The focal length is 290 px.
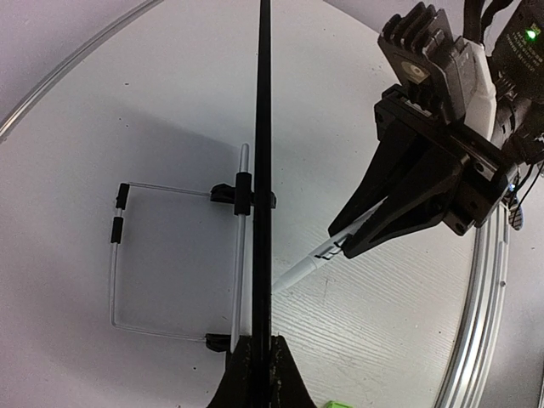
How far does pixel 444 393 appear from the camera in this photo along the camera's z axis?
0.974ft

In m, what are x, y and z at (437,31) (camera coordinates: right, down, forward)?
(0.061, -0.060, 0.078)

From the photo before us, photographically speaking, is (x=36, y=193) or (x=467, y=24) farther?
(x=36, y=193)

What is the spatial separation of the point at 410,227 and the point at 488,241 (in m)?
0.396

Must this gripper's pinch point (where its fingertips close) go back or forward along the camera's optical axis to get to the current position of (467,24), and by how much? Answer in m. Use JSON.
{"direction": "back", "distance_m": 0.017}

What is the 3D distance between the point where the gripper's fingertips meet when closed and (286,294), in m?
0.220

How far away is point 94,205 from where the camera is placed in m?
0.287

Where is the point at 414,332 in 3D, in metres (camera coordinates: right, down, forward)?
(0.200, 0.180, 0.325)

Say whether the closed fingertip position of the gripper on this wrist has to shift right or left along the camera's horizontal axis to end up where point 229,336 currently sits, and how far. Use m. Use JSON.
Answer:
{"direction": "left", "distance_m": 0.037}

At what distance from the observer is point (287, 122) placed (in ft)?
1.284

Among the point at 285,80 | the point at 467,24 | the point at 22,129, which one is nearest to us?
the point at 467,24

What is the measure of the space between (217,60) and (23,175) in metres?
0.320

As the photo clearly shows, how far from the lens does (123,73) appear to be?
0.357 meters

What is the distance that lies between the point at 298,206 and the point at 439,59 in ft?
0.902

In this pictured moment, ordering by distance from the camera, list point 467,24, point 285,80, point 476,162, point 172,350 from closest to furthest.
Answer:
point 467,24 → point 476,162 → point 172,350 → point 285,80

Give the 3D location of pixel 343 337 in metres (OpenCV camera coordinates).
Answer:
(0.092, 0.161, 0.303)

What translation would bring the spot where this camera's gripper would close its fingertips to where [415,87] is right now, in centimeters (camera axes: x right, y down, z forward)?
(6.6, -10.1, 1.6)

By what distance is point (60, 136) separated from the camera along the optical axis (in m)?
0.302

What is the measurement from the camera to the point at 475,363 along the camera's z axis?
31.9 cm

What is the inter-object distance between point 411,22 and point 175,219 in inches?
11.12

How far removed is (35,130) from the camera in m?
0.294

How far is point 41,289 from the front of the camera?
0.778 feet

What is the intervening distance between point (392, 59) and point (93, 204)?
1.025 ft

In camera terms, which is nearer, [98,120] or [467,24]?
[467,24]

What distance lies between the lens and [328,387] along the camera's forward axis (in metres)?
0.276

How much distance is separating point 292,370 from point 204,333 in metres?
0.231

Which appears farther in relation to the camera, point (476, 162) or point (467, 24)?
point (476, 162)
